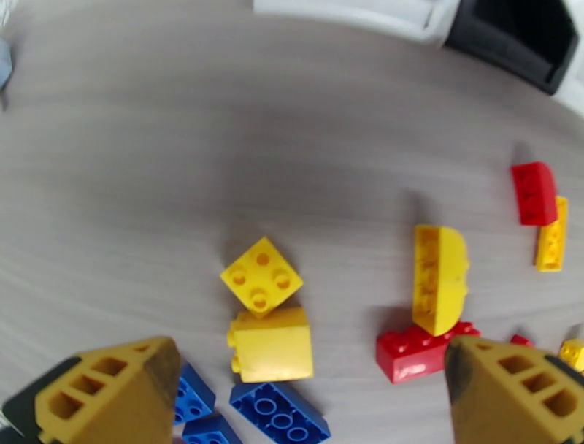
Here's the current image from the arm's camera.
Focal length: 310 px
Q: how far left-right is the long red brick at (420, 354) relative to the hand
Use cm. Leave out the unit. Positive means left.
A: -6.4
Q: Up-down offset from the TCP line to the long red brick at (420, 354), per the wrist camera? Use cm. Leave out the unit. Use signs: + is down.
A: 5.9
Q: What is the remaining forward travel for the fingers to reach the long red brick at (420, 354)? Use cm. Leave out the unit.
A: 3.9
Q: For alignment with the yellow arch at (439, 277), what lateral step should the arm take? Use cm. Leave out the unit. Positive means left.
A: -7.2
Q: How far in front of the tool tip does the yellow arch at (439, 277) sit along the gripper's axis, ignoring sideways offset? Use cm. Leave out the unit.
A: 6.3
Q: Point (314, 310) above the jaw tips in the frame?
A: yes
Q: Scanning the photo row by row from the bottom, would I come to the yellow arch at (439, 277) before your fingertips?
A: no
